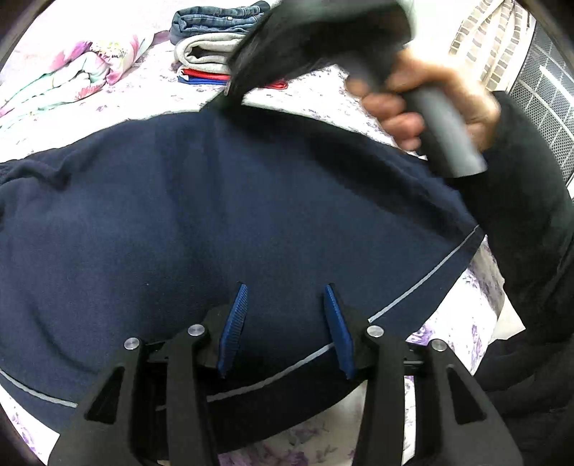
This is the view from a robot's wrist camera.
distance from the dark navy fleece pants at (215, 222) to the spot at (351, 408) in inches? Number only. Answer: 5.4
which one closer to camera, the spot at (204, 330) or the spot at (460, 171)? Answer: spot at (204, 330)
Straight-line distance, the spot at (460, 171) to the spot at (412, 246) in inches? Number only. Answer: 3.4
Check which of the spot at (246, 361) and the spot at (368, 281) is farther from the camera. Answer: spot at (368, 281)
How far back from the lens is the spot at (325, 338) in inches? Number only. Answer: 4.3
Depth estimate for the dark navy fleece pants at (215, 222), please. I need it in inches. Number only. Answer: 5.0
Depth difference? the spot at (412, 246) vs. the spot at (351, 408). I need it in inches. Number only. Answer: 3.1
